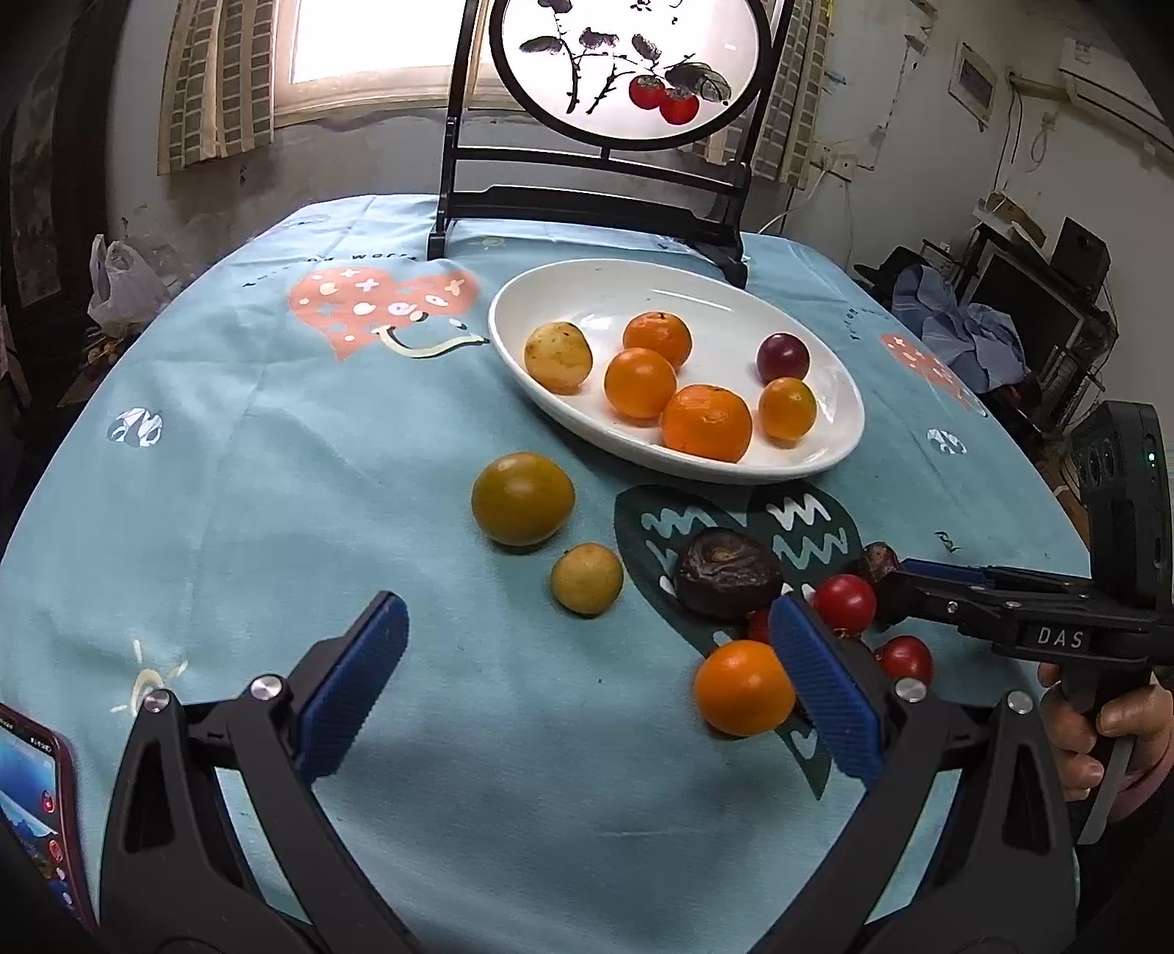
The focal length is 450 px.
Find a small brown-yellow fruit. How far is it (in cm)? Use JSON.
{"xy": [588, 574], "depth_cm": 16.1}
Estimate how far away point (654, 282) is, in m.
0.371
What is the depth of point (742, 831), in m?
0.112
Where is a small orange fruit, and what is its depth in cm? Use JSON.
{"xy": [703, 422], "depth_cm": 20.5}
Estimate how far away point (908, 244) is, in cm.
110.6
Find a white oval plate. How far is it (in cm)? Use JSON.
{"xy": [596, 296], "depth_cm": 35.2}
